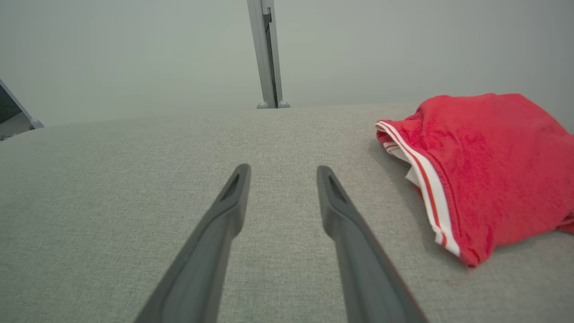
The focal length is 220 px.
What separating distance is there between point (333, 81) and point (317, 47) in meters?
0.108

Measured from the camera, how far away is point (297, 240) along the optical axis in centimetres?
19.7

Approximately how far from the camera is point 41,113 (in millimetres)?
852

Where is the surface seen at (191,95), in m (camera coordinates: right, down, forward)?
(-0.318, -0.215, 0.736)

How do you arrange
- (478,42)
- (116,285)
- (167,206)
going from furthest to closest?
(478,42)
(167,206)
(116,285)

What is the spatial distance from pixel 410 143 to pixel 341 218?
0.191 metres

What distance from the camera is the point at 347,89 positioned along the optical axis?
67.7 centimetres

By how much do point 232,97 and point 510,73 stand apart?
0.828m

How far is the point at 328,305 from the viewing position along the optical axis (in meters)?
0.159

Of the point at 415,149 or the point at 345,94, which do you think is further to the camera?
the point at 345,94

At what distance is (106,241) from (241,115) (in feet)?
0.934

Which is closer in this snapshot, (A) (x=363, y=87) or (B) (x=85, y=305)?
(B) (x=85, y=305)

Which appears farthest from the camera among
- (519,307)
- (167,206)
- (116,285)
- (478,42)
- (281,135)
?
(478,42)

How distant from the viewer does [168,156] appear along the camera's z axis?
31.6 centimetres

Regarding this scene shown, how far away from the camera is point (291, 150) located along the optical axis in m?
0.300

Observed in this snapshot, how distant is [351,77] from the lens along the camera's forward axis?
0.653m

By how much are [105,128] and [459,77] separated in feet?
2.986

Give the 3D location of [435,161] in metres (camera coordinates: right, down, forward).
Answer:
(0.135, 0.002, 0.197)

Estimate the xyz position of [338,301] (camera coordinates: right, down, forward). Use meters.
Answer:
(0.039, 0.105, 0.160)

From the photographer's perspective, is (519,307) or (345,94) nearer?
(519,307)

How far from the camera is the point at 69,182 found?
289 millimetres

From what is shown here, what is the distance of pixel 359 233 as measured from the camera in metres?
0.073

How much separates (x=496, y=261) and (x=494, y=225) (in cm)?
3.2
